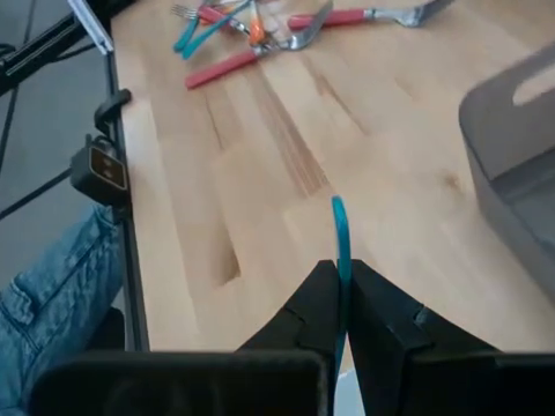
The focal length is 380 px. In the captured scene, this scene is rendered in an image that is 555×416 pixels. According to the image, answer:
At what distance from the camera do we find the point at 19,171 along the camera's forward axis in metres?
2.426

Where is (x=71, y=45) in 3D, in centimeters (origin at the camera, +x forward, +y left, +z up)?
(68.4, 36.4, 28.7)

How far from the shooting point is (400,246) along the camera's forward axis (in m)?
0.237

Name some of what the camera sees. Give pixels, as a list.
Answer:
- teal handle (340, 260)

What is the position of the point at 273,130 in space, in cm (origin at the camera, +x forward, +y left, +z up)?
(35.0, 0.3, 7.3)

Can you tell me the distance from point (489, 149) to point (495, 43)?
12.8 cm

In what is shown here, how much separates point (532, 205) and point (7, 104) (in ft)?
12.084

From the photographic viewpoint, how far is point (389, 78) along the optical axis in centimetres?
31.6

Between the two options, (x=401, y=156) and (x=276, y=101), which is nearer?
(x=401, y=156)

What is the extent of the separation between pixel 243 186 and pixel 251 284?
94 mm

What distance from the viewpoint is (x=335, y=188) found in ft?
0.930

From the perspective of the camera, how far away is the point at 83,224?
2.255 feet

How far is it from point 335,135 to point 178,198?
0.522ft

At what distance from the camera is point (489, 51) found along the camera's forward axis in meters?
0.281

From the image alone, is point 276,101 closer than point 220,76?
Yes

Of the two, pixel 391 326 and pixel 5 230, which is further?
pixel 5 230

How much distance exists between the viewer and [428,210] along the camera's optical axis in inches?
9.45

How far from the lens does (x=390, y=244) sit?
241 millimetres
